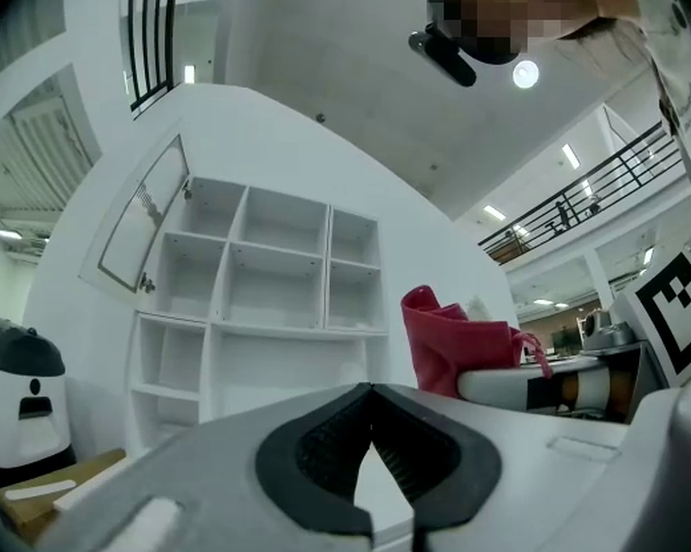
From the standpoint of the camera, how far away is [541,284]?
3.69 m

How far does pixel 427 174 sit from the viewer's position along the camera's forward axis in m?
4.69

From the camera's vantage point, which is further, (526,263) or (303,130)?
(526,263)

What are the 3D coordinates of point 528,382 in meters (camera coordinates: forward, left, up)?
(0.085, -0.112, -0.066)

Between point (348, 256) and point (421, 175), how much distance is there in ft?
15.67

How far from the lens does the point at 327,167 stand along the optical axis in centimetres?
147.4

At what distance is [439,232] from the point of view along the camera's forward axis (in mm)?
1694

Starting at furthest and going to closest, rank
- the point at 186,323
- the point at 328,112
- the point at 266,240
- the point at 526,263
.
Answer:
1. the point at 328,112
2. the point at 526,263
3. the point at 266,240
4. the point at 186,323

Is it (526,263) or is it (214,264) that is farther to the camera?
(526,263)

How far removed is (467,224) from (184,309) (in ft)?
22.20

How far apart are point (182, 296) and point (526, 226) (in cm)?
524.2

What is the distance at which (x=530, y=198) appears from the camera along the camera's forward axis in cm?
421.5

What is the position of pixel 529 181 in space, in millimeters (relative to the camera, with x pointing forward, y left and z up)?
(3779, -4748, 2623)

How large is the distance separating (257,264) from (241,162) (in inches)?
32.75

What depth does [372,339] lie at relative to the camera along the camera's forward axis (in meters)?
0.95

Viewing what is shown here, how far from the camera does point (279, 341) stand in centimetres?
88.2

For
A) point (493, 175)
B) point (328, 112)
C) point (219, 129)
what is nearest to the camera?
point (219, 129)

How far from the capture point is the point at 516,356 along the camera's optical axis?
4.31 inches

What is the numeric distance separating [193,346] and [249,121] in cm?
173.7

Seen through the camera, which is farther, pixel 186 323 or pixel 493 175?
pixel 493 175

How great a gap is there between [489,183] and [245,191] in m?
5.98

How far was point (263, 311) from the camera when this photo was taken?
2.963 feet

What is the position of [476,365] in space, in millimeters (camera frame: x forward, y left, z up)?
(125, -99, -68)
